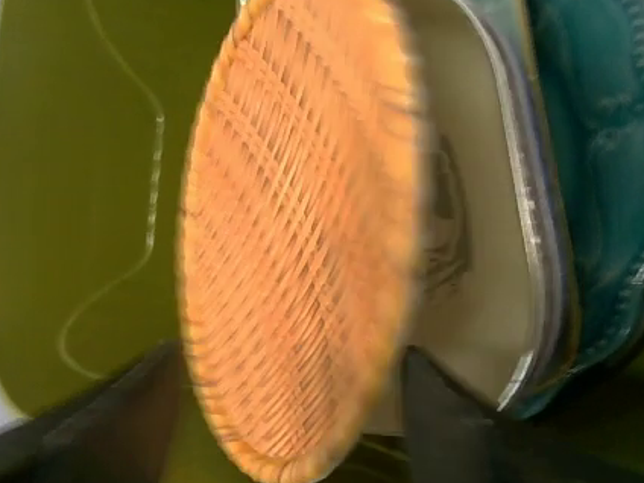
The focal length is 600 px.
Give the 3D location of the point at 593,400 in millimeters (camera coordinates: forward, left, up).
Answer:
(245, -114, -67)

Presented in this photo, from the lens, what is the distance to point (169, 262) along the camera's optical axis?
415 mm

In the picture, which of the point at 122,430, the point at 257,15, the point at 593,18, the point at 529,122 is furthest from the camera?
the point at 257,15

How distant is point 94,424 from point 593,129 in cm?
18.7

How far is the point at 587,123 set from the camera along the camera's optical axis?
0.210 m

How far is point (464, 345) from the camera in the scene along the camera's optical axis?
182mm

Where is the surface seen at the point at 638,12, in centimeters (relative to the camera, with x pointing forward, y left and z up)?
(19.6, -10.1, 7.3)

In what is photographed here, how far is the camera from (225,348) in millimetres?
241

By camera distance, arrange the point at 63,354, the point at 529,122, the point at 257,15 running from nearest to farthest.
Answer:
1. the point at 529,122
2. the point at 257,15
3. the point at 63,354

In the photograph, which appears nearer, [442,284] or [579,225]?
[442,284]

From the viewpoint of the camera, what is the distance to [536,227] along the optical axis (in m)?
0.168

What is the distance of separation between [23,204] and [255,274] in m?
0.196

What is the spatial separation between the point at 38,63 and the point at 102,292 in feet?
0.461

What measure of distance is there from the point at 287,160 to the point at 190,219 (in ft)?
0.221

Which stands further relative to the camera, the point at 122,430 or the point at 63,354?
the point at 63,354

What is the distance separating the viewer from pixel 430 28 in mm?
193

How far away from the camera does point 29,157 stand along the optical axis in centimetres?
35.1

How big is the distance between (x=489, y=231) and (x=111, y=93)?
288 millimetres

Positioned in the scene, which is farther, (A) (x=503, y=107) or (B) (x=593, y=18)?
(B) (x=593, y=18)

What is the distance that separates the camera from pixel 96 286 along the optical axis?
1.238 feet

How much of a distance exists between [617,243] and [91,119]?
0.309m

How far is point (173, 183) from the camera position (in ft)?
1.367

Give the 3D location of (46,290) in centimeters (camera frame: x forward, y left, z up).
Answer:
(35.5, 16.7, -3.0)
